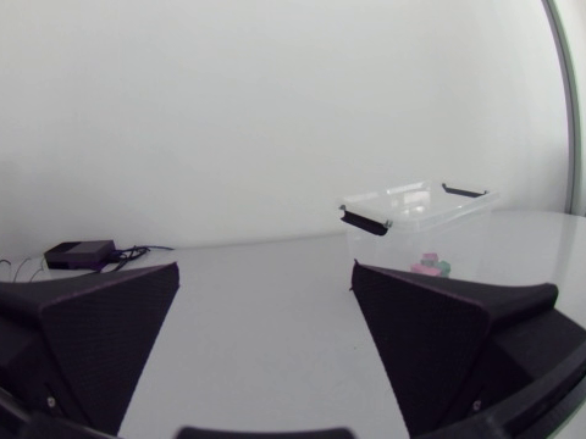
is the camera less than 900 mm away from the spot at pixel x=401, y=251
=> Yes
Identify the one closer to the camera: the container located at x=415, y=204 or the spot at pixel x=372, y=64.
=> The container located at x=415, y=204
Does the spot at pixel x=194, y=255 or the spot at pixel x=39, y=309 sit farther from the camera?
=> The spot at pixel x=194, y=255
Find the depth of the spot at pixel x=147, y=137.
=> 694 mm
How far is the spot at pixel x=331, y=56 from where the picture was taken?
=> 678 mm
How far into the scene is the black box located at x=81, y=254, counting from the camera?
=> 618 mm
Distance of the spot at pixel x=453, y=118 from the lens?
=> 752 mm
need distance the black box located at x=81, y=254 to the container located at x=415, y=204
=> 872 mm
